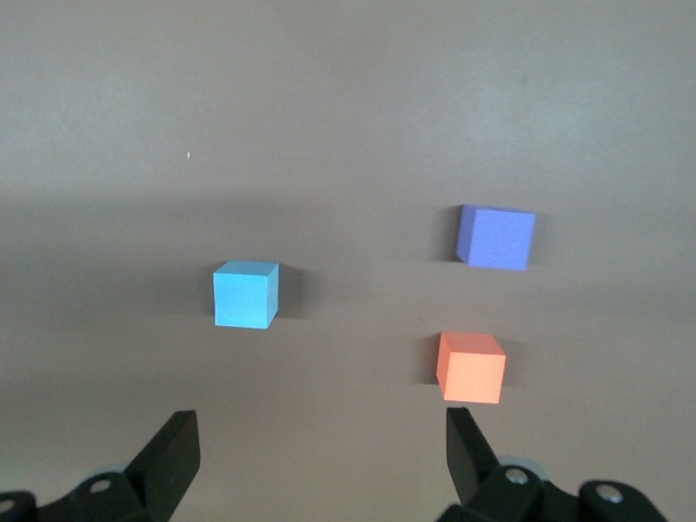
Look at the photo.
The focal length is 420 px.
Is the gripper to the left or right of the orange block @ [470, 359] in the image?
left
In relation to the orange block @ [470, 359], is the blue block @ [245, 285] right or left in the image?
left
